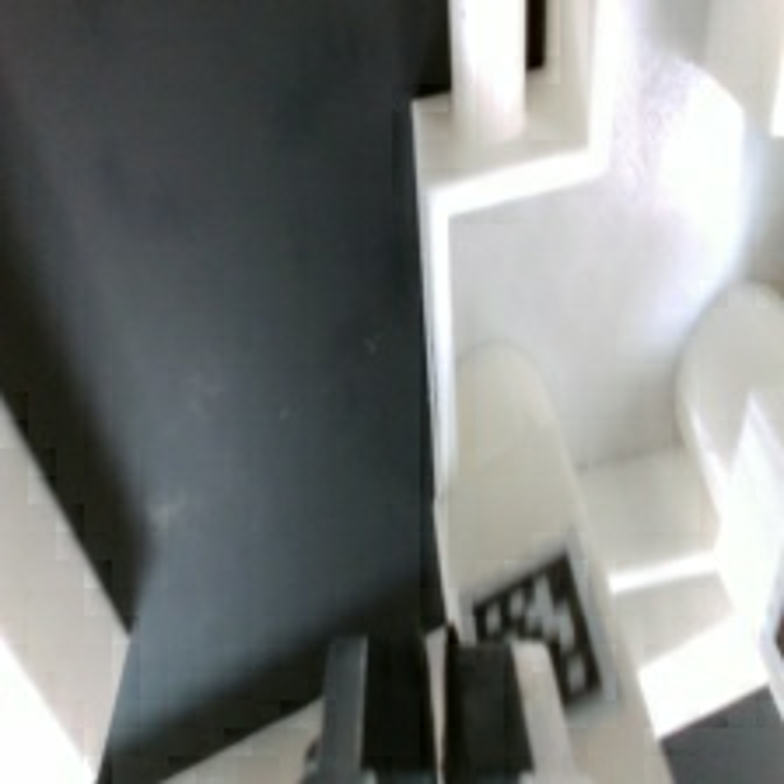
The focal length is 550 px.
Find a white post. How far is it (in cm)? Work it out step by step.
Pixel: (488, 36)
Endpoints: (453, 71), (523, 71)
Size in pixels = 523 - 453 = 70 px
Actual size ≈ 1.4 cm
Depth = focal length × actual size / size in pixels = 550 × 1.4 / 70 = 11.0 cm
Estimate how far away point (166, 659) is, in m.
0.181
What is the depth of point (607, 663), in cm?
10.0
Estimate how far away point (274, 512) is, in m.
0.165
